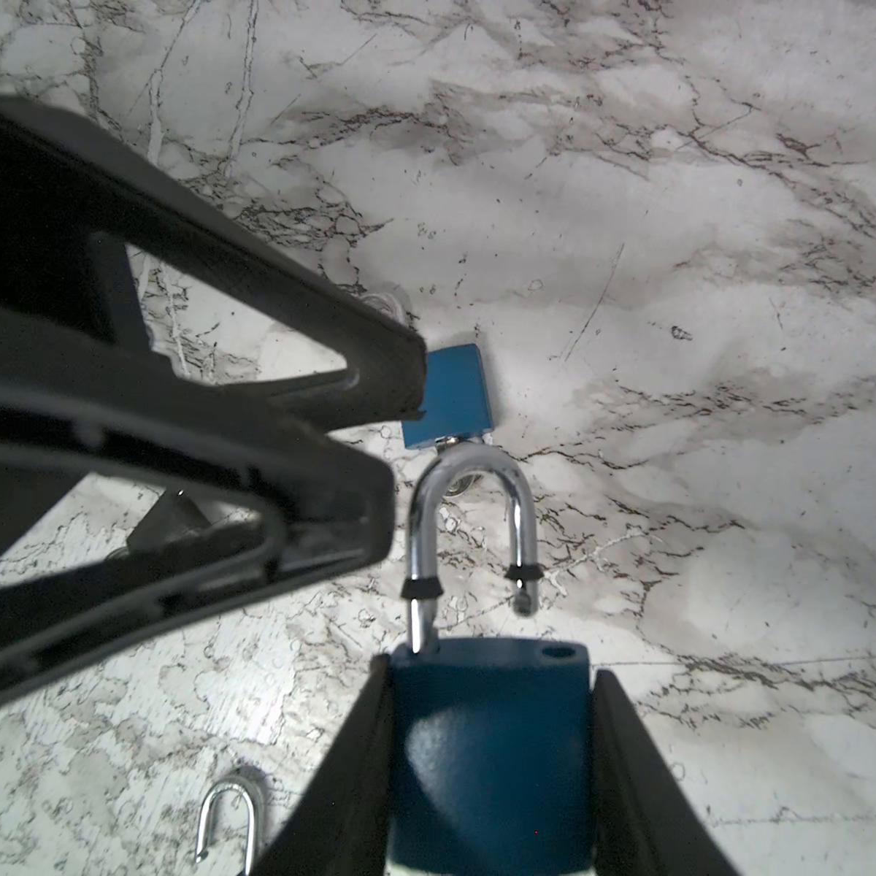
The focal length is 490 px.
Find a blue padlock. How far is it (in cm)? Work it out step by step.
Position in the image: (490, 761)
Endpoints: (391, 658), (587, 661)
Span in the image = √((587 − 391)² + (661 − 658)²) = 196 px
Real span ≈ 3.5 cm
Depth = focal length × real span ÷ span in the image = 490 × 3.5 ÷ 196 = 8.8 cm
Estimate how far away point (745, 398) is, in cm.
19.3
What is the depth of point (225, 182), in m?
0.250
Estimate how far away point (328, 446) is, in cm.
6.1
